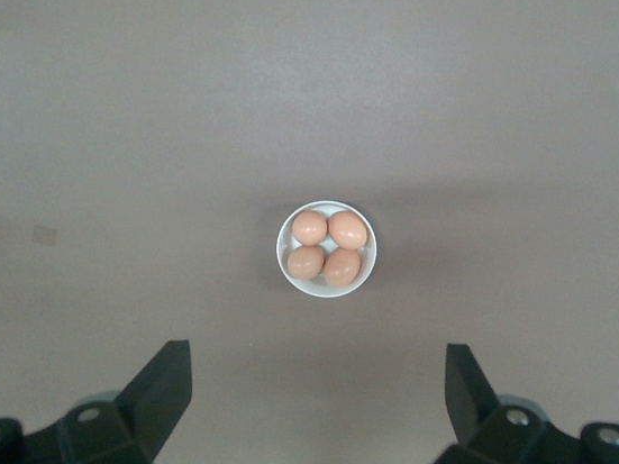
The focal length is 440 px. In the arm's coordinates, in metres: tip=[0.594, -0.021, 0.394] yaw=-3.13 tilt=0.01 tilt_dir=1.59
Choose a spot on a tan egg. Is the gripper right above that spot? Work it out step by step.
Tan egg: pixel (342, 267)
Spot straight below the gripper: (339, 205)
Offset right in the image ≈ 0.002 m
Offset up in the image ≈ -0.070 m
Image right, in the arm's axes = (cos(yaw), sin(yaw)) = (cos(-3.13), sin(-3.13)) = (-1.000, -0.012)
Image up, in the arm's axes = (-sin(yaw), cos(yaw)) = (0.012, -1.000)
Move = offset right × image right + offset up × image up = 0.002 × (-1.000, -0.012) + (-0.070) × (0.012, -1.000) = (-0.003, 0.070) m
New position = tip + move = (0.594, -0.021) + (-0.003, 0.070) = (0.591, 0.049) m
Length of the move = √((-0.003)² + 0.070²) = 0.070 m
Lined up (within 0.02 m)? 0.070 ≥ 0.02, so no
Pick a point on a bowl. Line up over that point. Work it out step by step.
Bowl: pixel (315, 287)
Spot straight below the gripper: (339, 205)
Offset right in the image ≈ -0.031 m
Offset up in the image ≈ -0.096 m
Image right, in the arm's axes = (cos(yaw), sin(yaw)) = (cos(-3.13), sin(-3.13)) = (-1.000, -0.012)
Image up, in the arm's axes = (-sin(yaw), cos(yaw)) = (0.012, -1.000)
Move = offset right × image right + offset up × image up = -0.031 × (-1.000, -0.012) + (-0.096) × (0.012, -1.000) = (0.030, 0.096) m
New position = tip + move = (0.594, -0.021) + (0.030, 0.096) = (0.624, 0.075) m
Length of the move = √(0.030² + 0.096²) = 0.101 m
Lined up before the move (within 0.02 m)? 0.101 ≥ 0.02, so no
